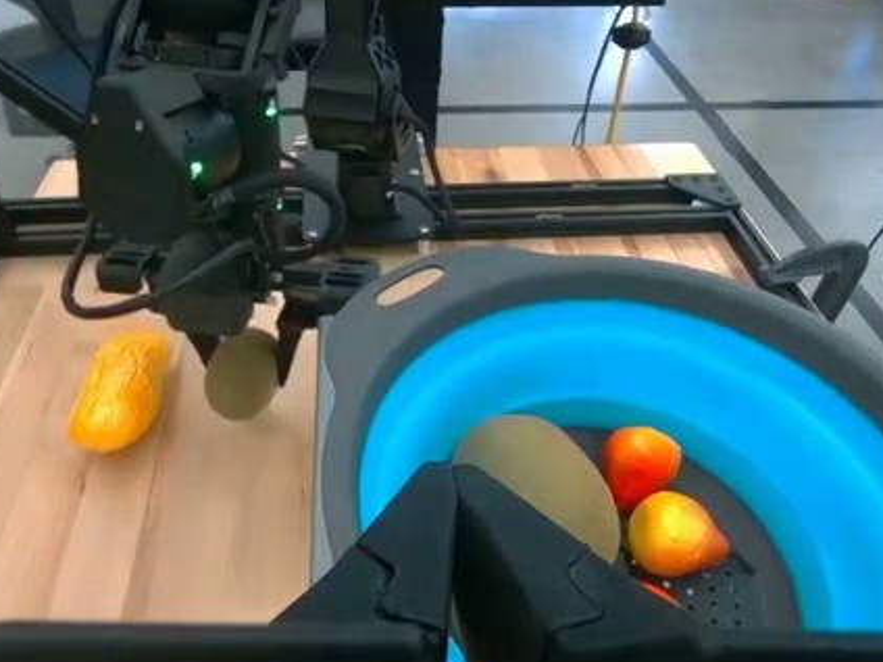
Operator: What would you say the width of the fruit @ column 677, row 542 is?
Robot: 0.033 m
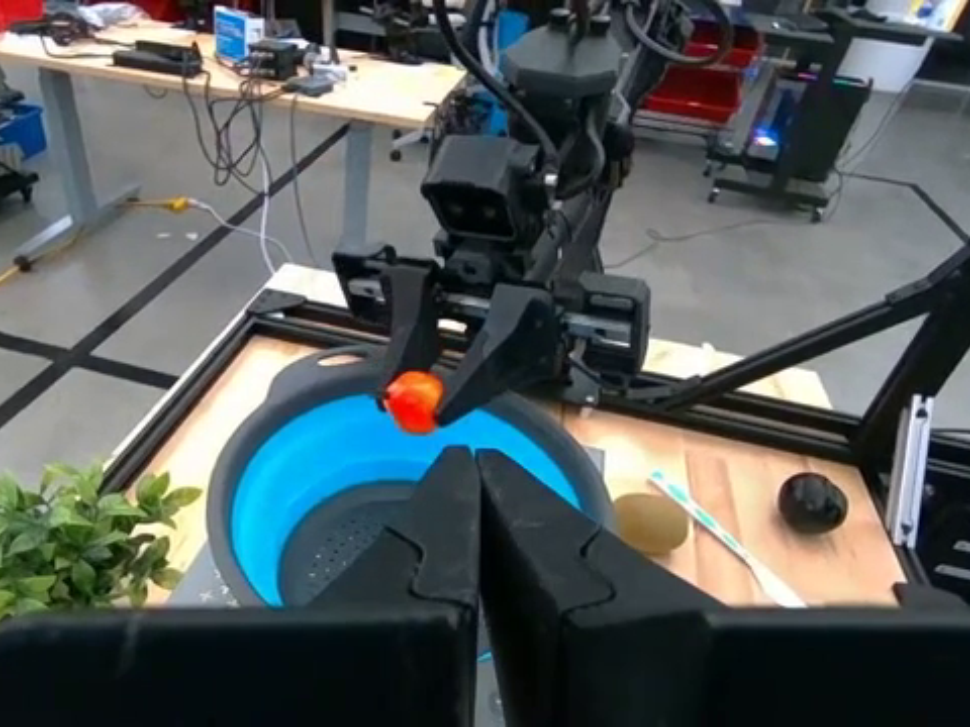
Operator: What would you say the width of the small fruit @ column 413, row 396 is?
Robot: 0.025 m
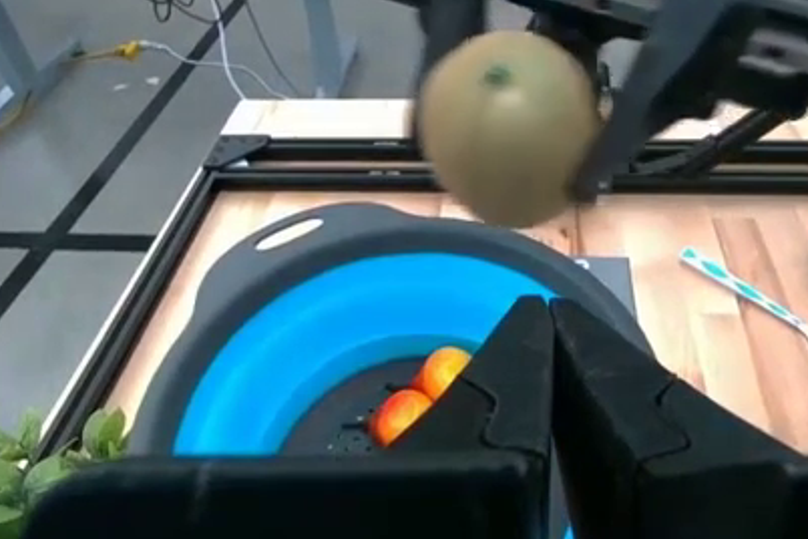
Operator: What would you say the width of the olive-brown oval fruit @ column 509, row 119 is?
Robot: 0.048 m
